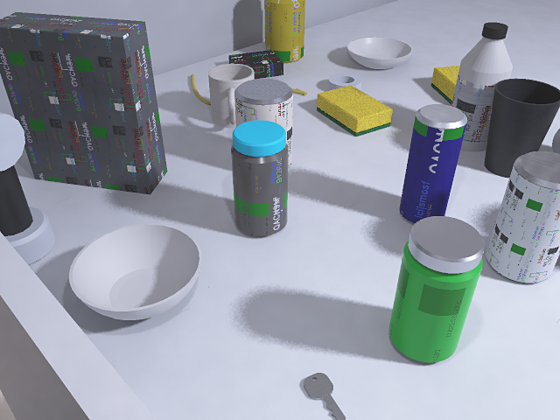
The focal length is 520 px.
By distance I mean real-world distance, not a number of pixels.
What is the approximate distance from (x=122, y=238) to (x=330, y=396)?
265 mm

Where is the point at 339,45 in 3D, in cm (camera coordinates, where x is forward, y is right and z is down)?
(111.0, 12.8, -35.2)

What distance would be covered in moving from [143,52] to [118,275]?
25.2 centimetres

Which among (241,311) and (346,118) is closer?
(241,311)

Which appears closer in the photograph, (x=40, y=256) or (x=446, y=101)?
(x=40, y=256)

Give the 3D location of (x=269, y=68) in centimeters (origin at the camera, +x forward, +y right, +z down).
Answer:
(95.7, -2.0, -26.0)

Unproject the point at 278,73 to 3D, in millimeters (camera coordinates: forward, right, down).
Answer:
(969, -2, -255)

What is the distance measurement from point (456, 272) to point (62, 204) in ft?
1.56

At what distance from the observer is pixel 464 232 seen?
407mm

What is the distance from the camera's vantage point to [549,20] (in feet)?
4.11

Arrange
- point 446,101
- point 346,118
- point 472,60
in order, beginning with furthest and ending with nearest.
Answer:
point 446,101 → point 346,118 → point 472,60

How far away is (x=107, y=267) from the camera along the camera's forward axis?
20.79 inches

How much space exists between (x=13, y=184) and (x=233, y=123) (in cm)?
33.5

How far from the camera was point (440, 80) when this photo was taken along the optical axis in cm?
89.8

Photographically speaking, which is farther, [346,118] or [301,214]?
[346,118]

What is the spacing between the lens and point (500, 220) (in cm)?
52.1

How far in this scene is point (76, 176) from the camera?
66.8 cm

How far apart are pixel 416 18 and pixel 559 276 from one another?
2.943 ft

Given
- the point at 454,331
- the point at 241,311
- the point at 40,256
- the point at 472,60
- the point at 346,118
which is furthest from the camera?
the point at 346,118

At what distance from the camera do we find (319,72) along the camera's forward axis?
988 millimetres

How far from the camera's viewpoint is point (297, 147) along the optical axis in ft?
2.48

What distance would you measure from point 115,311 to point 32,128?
1.026 feet

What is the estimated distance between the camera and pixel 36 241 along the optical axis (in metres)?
0.54
